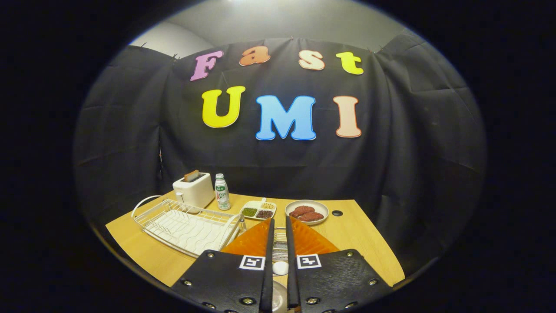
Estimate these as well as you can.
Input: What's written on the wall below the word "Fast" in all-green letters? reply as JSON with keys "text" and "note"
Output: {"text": "UMI", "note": "the letters aren't all green; they're yellow, blue and pinkish"}
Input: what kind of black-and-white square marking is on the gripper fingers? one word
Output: fiducial
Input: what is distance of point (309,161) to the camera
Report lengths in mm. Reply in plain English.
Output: Its depth is about 843 millimetres.
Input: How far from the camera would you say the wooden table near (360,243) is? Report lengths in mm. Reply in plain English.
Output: The camera is 370 millimetres from the wooden table near (360,243).
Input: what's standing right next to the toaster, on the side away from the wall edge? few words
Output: a small bottle
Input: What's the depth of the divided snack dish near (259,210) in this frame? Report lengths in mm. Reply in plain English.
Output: 622 millimetres, roughly.
